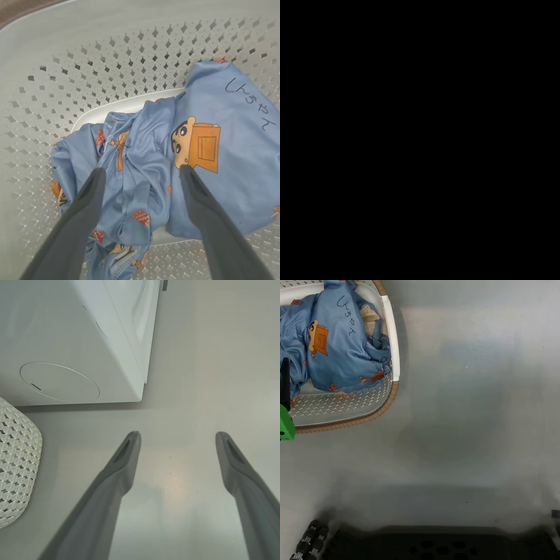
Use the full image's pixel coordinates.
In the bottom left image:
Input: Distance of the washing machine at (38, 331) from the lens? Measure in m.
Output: 0.230 m
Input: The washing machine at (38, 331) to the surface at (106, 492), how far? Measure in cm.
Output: 22.2 cm
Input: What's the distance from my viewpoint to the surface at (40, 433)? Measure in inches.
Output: 14.1 in
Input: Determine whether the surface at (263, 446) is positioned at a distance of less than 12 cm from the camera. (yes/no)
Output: No
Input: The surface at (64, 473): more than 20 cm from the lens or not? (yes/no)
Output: Yes
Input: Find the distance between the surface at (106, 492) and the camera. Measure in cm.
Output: 7.3 cm
